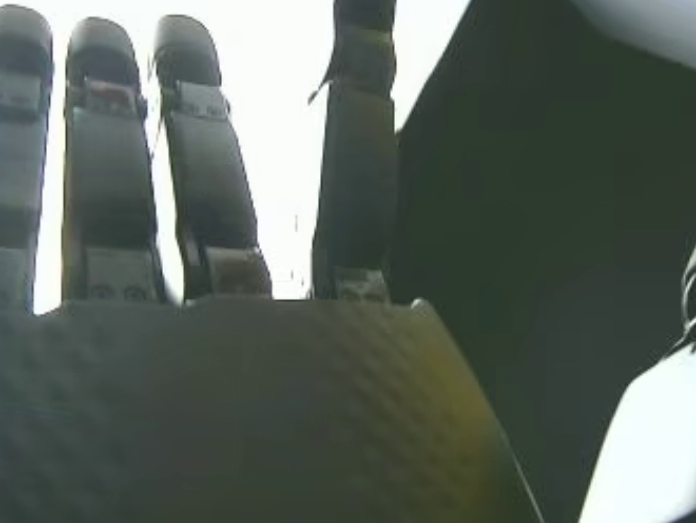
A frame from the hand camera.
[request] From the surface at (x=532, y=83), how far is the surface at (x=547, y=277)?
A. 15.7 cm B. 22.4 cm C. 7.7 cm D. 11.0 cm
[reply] B
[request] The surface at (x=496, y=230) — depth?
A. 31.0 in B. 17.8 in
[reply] A
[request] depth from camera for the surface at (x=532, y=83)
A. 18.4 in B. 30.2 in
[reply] B
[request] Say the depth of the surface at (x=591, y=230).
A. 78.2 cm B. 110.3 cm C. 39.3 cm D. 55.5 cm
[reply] A
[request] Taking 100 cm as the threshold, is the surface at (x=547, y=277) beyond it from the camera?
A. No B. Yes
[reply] A
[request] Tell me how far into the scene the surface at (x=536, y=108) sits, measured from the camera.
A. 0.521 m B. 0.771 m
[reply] B
